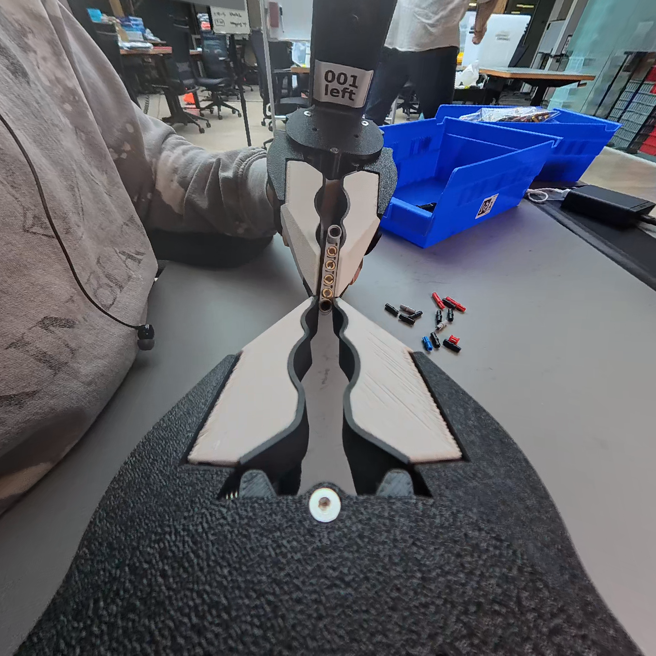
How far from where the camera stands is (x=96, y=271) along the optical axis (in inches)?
8.26

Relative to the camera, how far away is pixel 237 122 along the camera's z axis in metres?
4.129

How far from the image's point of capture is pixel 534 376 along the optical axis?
0.762ft

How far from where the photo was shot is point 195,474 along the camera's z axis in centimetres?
6.0

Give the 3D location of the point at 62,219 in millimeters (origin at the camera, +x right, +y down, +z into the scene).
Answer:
(-179, -73, 186)

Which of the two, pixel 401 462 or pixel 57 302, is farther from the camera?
pixel 57 302

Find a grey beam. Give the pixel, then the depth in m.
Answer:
(329, 264), 0.156 m

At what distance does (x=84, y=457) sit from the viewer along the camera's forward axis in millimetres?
180

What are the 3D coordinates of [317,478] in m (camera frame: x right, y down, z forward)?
(-0.007, 0.095, 0.174)

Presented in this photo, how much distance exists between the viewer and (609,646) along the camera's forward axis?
40 millimetres

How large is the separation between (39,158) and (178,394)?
17.9 centimetres

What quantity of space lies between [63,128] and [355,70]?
214mm

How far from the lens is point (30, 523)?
0.508ft

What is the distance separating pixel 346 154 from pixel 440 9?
2066mm

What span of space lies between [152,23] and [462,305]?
558.5 centimetres

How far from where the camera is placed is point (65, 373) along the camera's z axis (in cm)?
17.3

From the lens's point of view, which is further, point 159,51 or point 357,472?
point 159,51

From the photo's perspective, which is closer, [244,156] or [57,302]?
[57,302]

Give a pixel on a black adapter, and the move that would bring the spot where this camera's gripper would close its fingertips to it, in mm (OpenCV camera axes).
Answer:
(607, 204), offset (446, -183, 287)
